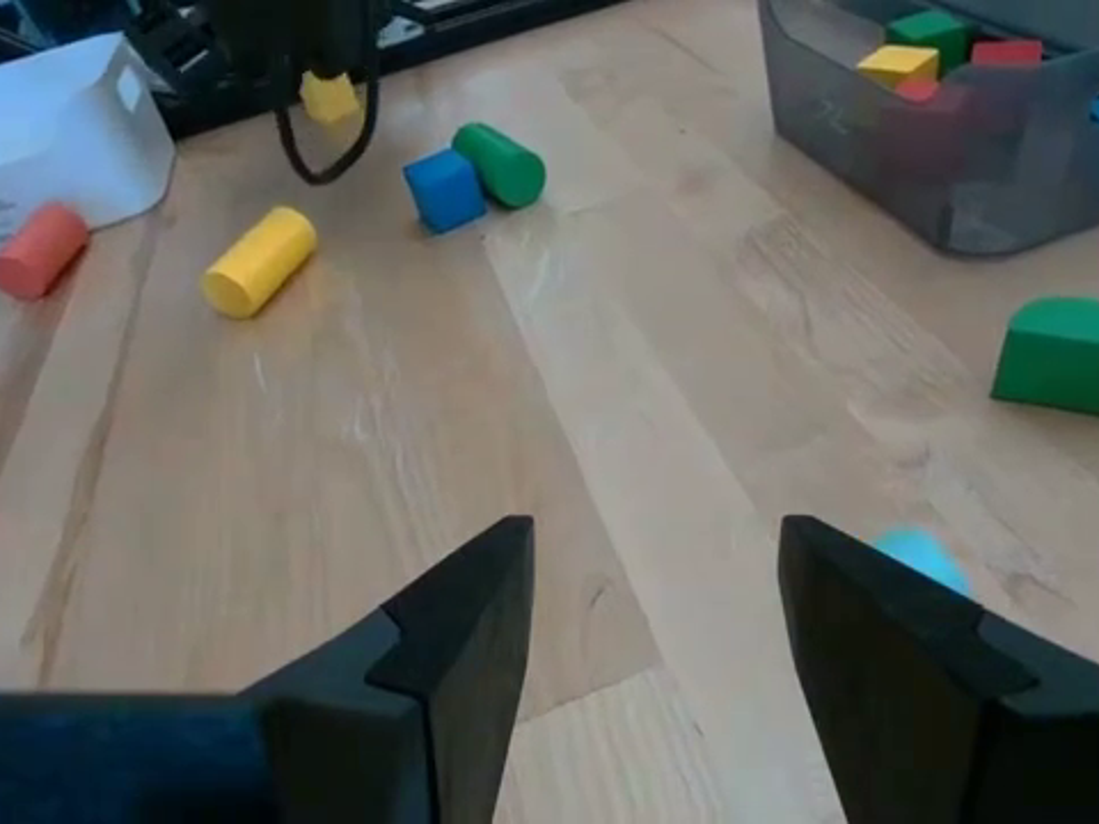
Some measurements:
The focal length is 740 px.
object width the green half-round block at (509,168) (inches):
1
